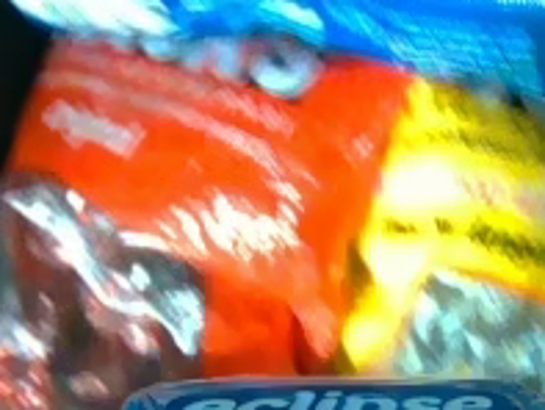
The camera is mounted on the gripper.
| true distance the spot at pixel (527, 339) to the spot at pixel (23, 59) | 14.3 cm |
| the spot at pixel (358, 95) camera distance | 17.4 cm |
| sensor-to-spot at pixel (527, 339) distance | 16.0 cm |
